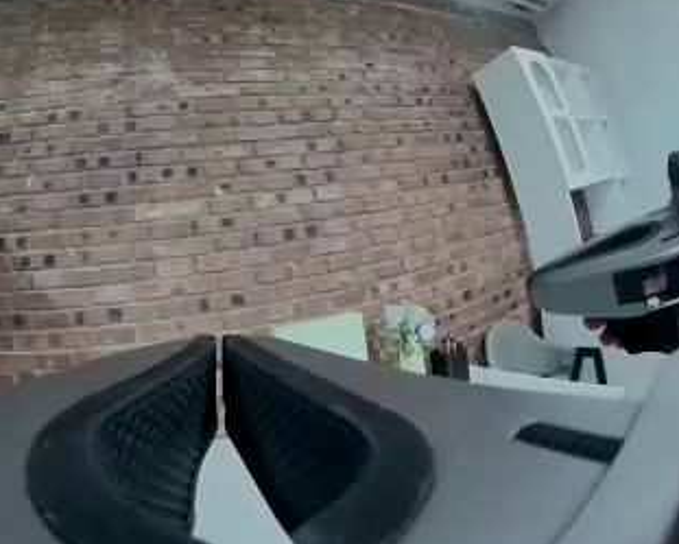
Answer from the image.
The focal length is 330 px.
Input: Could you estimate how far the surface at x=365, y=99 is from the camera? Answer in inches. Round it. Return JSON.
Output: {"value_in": 49}
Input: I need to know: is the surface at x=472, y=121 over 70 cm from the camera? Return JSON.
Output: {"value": true}
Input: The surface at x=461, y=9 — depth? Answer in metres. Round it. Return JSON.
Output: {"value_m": 1.70}
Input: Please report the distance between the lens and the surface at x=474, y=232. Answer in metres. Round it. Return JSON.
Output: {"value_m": 1.46}
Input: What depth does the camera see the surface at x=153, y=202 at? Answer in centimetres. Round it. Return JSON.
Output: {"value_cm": 85}
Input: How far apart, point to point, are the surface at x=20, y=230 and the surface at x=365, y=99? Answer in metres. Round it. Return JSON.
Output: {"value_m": 1.34}
